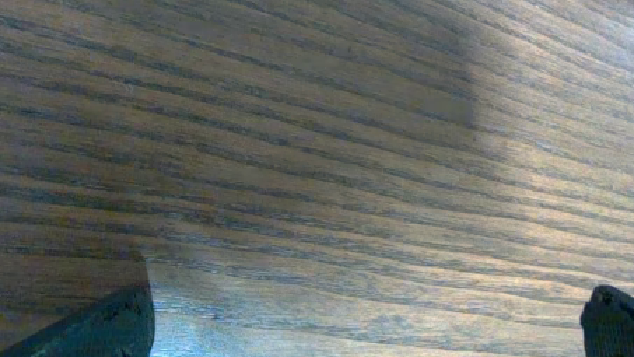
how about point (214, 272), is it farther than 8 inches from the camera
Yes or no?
No
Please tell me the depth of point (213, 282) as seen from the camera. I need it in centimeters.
Looks like 10.8 centimeters.
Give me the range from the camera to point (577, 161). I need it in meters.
Looks like 0.148 meters.
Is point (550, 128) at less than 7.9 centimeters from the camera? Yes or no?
No
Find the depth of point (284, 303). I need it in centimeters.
That's 11.5 centimeters.
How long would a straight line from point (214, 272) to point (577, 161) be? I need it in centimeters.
About 12.2 centimeters, straight-line.
